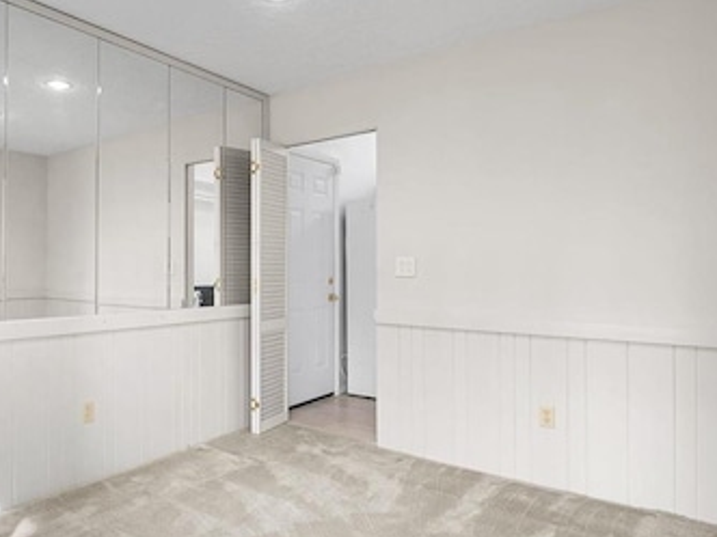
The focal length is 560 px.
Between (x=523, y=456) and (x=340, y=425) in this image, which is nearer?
(x=523, y=456)

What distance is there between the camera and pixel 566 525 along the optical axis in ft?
8.87

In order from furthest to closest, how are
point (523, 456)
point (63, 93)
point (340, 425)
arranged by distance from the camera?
point (340, 425)
point (523, 456)
point (63, 93)

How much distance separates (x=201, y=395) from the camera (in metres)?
3.48

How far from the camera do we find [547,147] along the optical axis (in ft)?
10.5

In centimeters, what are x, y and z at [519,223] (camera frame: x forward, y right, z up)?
(328, 82, 24)

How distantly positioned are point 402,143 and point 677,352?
1.79m

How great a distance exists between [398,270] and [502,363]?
0.81 m

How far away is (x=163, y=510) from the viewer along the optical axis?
246 centimetres

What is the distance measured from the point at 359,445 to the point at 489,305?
121 cm

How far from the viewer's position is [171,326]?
3.27 meters

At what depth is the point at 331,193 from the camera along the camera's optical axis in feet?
16.8

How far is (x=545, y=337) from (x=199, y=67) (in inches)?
103

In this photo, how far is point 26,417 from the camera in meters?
2.39

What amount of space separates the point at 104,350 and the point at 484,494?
6.97 ft

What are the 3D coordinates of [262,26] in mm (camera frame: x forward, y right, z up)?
(2954, -533, 1290)

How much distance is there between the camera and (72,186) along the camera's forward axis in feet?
8.81

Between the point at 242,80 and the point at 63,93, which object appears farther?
the point at 242,80

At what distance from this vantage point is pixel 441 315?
3.46 metres

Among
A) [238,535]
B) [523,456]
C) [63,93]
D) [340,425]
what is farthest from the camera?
[340,425]

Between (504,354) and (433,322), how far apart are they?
427mm

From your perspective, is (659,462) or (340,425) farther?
(340,425)

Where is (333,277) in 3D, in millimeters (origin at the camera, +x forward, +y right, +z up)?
(5143, -271, -84)
